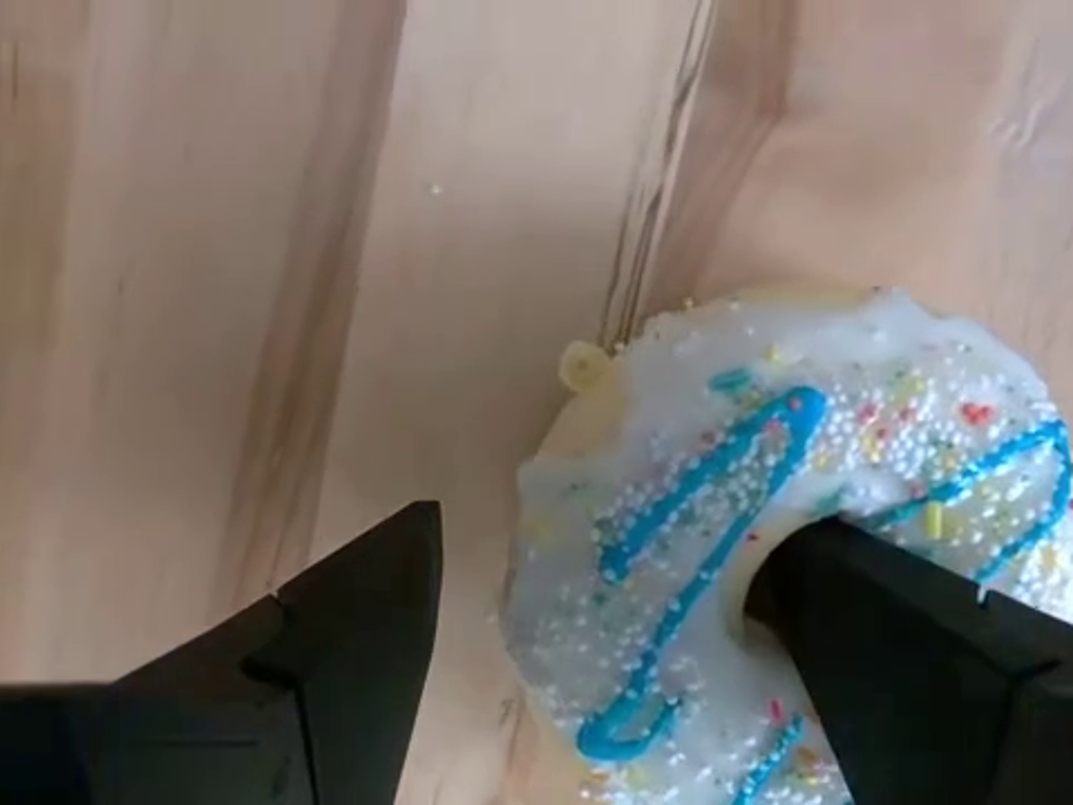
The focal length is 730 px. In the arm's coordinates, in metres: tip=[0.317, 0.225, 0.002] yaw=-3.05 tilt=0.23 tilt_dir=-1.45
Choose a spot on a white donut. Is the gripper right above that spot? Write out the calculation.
White donut: at (705, 553)
Spot straight below the gripper: (614, 528)
Gap right in the picture ≈ 0.008 m
Gap up in the picture ≈ 0.004 m
Picture right, in the arm's axes = (cos(yaw), sin(yaw)) = (cos(-3.05), sin(-3.05)) = (-0.996, -0.091)
Picture up, in the arm's axes = (-sin(yaw), cos(yaw)) = (0.091, -0.996)
Move = gap right × picture right + gap up × picture up = 0.008 × (-0.996, -0.091) + 0.004 × (0.091, -0.996) = (-0.008, -0.005) m
New position = tip + move = (0.317, 0.225) + (-0.008, -0.005) = (0.309, 0.220) m
Length of the move = √((-0.008)² + (-0.005)²) = 0.009 m
Lined up (within 0.02 m)? 0.009 < 0.02, so yes
